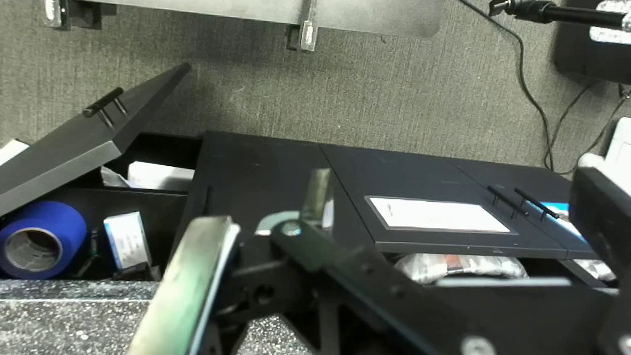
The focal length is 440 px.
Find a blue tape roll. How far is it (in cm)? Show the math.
Location: (58, 223)
Endpoints: (17, 218), (66, 267)
Size in pixels = sqrt((66 - 17)^2 + (267 - 218)^2) = 69 px
True size: about 11.0 cm
Depth = focal length * true size / size in pixels = 440 * 11.0 / 69 = 70.1 cm
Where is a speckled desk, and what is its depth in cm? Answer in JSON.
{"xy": [57, 321], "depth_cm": 42.6}
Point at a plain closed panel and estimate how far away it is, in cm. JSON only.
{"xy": [261, 169], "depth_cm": 94.5}
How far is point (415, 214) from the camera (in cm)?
84.8
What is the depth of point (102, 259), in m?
0.825
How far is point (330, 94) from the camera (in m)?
1.268
